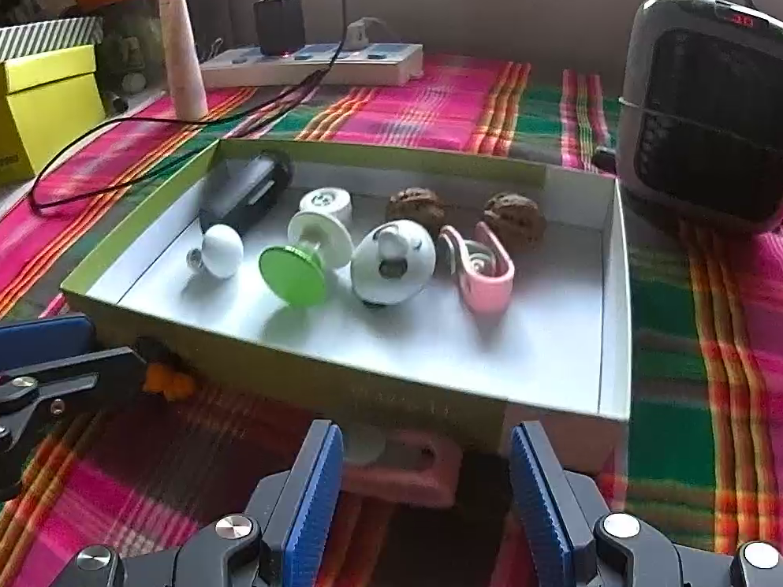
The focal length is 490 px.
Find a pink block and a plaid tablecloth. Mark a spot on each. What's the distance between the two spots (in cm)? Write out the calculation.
Pink block: pixel (417, 473), depth ≈ 14.1 cm
Plaid tablecloth: pixel (780, 336), depth ≈ 19.4 cm
Offset in the image plane ≈ 18.4 cm
Depth offset = 19.4 - 14.1 = 5.3 cm
Straight-line distance = √(offset in the image plane² + depth offset²) = √(18.4² + 5.3²) = 19.1 cm
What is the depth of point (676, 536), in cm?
13.5
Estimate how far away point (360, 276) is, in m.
0.211
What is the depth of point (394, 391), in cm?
14.9
